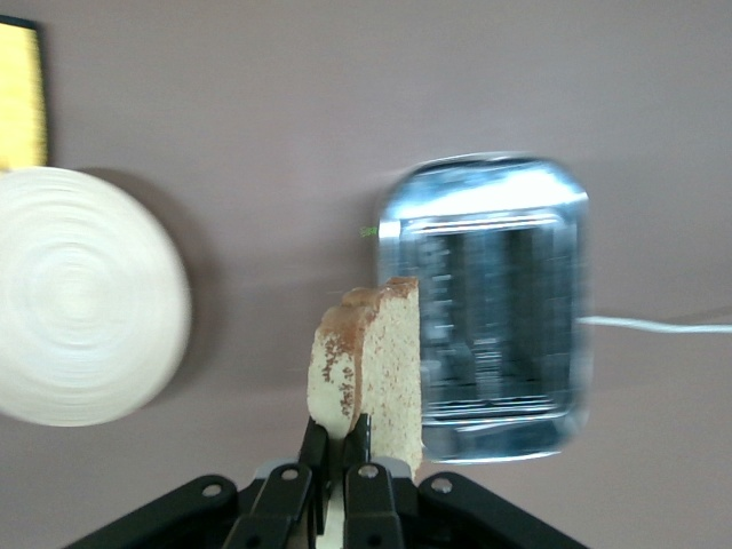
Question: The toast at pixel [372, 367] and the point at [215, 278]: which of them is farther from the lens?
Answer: The point at [215, 278].

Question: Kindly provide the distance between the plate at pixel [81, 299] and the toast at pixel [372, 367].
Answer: 49.3cm.

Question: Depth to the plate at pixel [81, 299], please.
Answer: 52.2cm.

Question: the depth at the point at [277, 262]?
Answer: 52.3cm.

